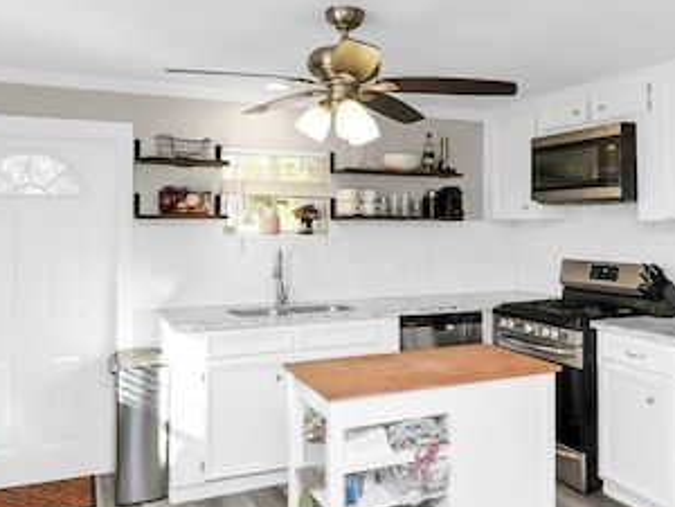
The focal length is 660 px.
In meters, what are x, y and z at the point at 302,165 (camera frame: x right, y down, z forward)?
(-0.23, -0.60, 4.43)

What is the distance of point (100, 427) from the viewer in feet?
13.2

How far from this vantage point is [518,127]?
461 centimetres

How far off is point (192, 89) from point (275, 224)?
0.98 m

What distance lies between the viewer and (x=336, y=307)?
4.27m

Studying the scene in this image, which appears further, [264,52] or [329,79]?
[264,52]

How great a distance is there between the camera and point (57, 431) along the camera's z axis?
396 cm

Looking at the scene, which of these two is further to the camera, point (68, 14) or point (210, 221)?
point (210, 221)

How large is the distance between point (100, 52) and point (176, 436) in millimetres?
2035

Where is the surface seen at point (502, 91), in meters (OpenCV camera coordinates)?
(0.64, -0.63, 2.48)

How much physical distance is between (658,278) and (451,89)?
80.5 inches

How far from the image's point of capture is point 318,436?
2668mm

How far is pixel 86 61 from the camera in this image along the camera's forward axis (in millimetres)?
3524

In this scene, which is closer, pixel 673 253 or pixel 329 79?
pixel 329 79

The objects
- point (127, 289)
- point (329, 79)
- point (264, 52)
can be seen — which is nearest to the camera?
point (329, 79)

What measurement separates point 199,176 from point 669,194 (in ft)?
9.04

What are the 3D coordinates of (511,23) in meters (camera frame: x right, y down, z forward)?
(0.76, -1.00, 2.80)

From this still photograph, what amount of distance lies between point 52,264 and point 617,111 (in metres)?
3.40

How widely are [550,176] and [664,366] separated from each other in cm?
148

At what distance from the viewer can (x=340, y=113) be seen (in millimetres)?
2395

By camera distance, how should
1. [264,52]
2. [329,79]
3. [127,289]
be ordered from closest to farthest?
[329,79] → [264,52] → [127,289]

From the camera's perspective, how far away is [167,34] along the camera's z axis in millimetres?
3022

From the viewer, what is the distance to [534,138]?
4.41 m
